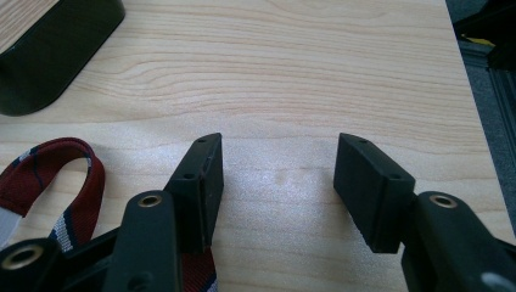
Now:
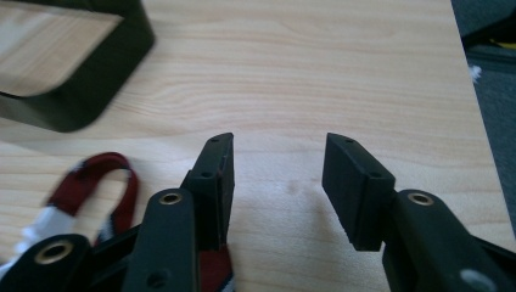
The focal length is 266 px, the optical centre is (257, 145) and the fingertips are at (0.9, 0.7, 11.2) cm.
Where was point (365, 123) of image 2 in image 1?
[357, 107]
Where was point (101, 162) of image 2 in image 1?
[59, 150]
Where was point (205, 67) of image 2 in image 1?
[181, 44]
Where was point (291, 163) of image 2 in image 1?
[279, 150]
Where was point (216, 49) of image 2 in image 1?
[193, 25]
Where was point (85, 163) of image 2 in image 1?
[39, 152]
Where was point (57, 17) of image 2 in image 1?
out of view
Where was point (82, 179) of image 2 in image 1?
[35, 170]
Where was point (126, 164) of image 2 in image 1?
[90, 152]
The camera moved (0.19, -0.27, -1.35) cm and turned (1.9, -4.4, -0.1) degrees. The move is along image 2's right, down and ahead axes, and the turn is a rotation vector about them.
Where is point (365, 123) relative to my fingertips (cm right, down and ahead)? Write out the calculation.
Same point in image 1: (357, 107)
Lens distortion: small
With the camera's turn undone = (357, 107) rotated by (-1.9, 4.4, 0.1) degrees = (381, 115)
Disparity in x = 381 - 365 = 16 px
Pixels from centre = 381 - 257 = 124 px
Depth = (focal length · move right - pixels from centre · move ahead) / disparity = (266 · 0.19 - 124 · (-1.35)) / 16 = (50.54 - (-167.4)) / 16 = 217.94 / 16 = 13.6 cm
Right of the camera = (x - centre x) · depth / focal length = (365 - 257) · 13.6 / 266 = 5.5 cm
Down from the camera = (y - centre y) · depth / focal length = (123 - 145) · 13.6 / 266 = -1.1 cm
Offset = (right, down, depth) - fingertips = (5.5, -1.1, 13.6) - (0.9, 0.7, 11.2) = (4.6, -1.8, 2.4) cm
Would the fingertips close on that exact spot? no
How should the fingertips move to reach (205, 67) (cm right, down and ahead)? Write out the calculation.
Same point in image 1: (181, 44)
Lens distortion: small
With the camera's turn undone = (181, 44) rotated by (-1.9, 4.4, 0.1) degrees = (204, 56)
Disparity in y = 56 - 67 = -11 px
Pixels from centre = 56 - 145 = -89 px
Depth = (focal length · move down - pixels from centre · move ahead) / disparity = (266 · (-0.27) - (-89) · (-1.35)) / (-11) = (-71.82 - 120.15) / (-11) = -191.97 / (-11) = 17.5 cm
Right of the camera = (x - centre x) · depth / focal length = (205 - 257) · 17.5 / 266 = -3.4 cm
Down from the camera = (y - centre y) · depth / focal length = (67 - 145) · 17.5 / 266 = -5.1 cm
Offset = (right, down, depth) - fingertips = (-3.4, -5.1, 17.5) - (0.9, 0.7, 11.2) = (-4.3, -5.8, 6.3) cm
Would the fingertips close on that exact spot? no
